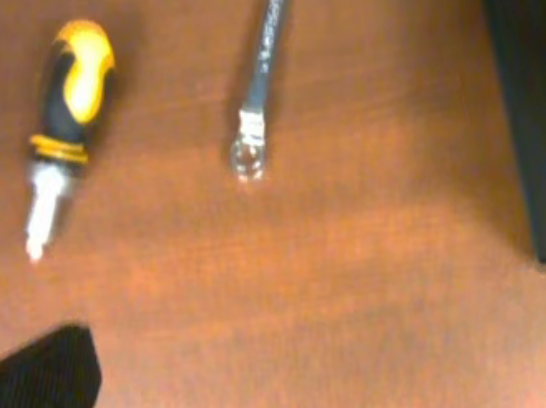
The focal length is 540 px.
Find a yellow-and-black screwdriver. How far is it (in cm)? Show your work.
Position in the image: (82, 53)
Opposite edges: (28, 251), (92, 22)
Size in the image = sqrt((92 - 28)^2 + (251 - 22)^2) = 238 px
Actual size ≈ 12.0 cm
Distance = focal length * actual size / size in the image = 540 * 12.0 / 238 = 27.2 cm
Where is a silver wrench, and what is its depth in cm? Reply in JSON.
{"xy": [248, 148], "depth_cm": 28.6}
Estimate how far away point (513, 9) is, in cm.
27.6
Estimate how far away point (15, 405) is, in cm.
7.3
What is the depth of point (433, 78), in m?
0.301
